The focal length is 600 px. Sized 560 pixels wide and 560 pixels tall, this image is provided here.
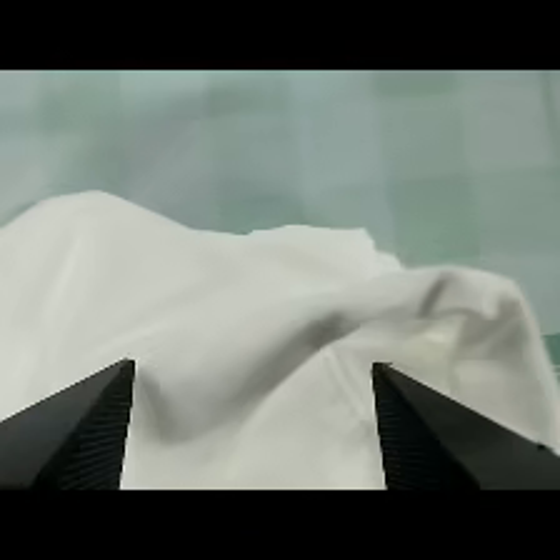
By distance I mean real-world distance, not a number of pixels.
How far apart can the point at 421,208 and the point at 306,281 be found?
0.224ft

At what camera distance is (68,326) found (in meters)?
0.276

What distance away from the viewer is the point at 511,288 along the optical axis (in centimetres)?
28.7

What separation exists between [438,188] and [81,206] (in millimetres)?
173

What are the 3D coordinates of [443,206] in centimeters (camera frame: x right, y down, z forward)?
(8.9, -4.1, 29.4)

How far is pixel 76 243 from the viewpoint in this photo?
0.921ft

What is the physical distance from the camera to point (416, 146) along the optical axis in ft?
0.968

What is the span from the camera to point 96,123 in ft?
0.958

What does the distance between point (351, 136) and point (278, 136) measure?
0.035 metres

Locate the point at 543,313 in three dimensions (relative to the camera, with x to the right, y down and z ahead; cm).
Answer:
(13.7, 1.2, 29.2)

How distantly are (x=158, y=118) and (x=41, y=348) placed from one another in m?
0.123

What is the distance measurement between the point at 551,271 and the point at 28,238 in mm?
252

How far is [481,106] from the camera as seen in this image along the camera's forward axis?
0.970 feet

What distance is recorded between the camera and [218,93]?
0.962 ft

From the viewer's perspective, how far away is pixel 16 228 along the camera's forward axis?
11.27 inches

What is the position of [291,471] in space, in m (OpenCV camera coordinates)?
(0.014, 0.083, 0.273)

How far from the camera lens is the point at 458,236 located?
0.294m

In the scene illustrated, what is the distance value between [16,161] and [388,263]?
0.187 metres
